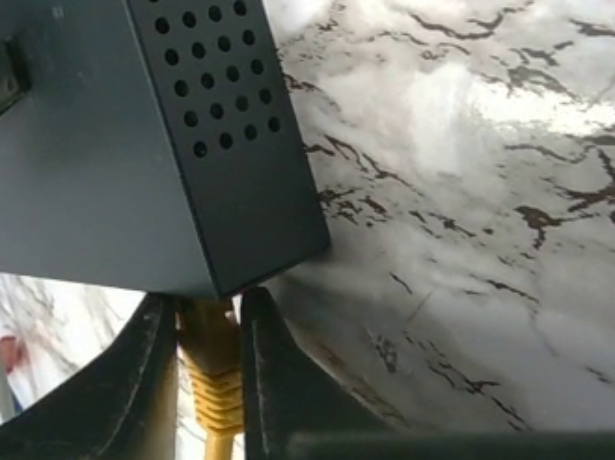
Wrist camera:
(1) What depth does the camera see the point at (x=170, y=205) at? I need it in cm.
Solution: 11.8 cm.
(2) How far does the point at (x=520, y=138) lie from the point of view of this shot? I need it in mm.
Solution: 94 mm.
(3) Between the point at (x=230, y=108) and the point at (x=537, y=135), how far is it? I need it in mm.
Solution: 49 mm.
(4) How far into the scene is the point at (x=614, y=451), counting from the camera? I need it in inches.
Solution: 1.4 in.
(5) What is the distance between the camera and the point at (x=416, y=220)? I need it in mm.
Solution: 113 mm.
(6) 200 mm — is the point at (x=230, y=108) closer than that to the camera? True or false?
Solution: True.
